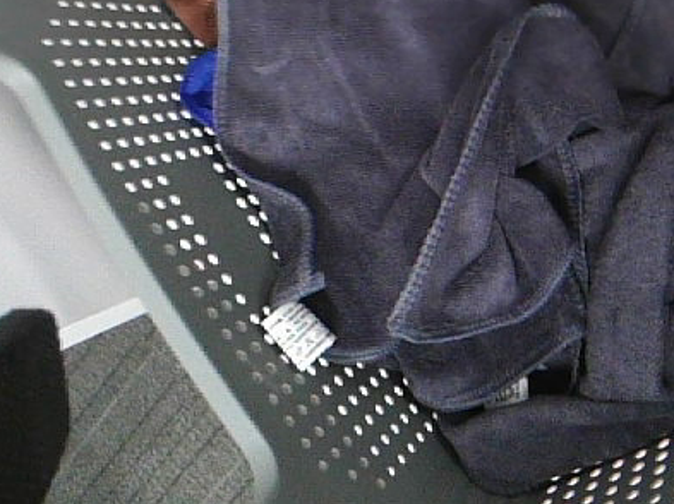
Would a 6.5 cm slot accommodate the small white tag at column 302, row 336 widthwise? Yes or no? yes
